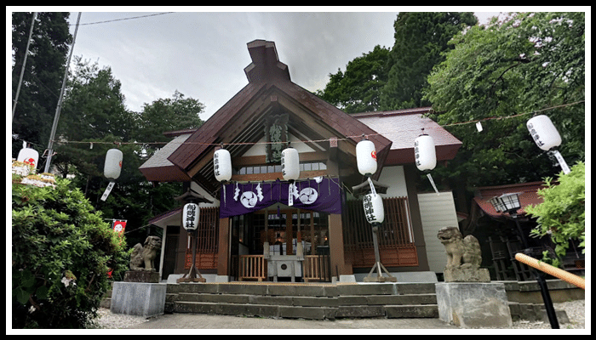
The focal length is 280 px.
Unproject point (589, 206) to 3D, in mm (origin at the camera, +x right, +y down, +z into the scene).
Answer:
(2859, 363, 2785)

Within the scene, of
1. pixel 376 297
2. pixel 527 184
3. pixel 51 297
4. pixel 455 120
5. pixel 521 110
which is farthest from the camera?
pixel 527 184

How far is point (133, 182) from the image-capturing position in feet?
55.4

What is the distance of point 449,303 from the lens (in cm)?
471

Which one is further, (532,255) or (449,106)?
(449,106)

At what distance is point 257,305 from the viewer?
5.78 meters

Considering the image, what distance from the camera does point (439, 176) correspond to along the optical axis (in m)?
13.6

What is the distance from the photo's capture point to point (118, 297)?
18.9 feet

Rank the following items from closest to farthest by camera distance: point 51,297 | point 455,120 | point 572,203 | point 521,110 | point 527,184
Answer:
point 572,203, point 51,297, point 521,110, point 455,120, point 527,184

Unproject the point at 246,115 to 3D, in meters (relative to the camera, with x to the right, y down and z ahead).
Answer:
(-1.61, -1.72, 8.89)

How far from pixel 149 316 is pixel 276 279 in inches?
142

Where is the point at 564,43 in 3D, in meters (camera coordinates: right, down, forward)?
(5.34, -2.53, 5.69)

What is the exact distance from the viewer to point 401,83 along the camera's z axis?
16.1m

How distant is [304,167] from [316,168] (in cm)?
41

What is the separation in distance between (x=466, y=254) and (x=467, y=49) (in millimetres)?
6394

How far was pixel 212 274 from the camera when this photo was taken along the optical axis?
962 centimetres

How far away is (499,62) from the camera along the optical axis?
23.3 feet

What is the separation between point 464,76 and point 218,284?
849cm

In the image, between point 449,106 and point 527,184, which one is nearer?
point 449,106

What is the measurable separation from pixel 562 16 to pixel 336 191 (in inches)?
243

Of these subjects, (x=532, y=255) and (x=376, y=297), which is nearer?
(x=532, y=255)

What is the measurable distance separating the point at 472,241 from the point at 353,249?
437cm

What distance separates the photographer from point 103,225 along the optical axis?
4414 mm
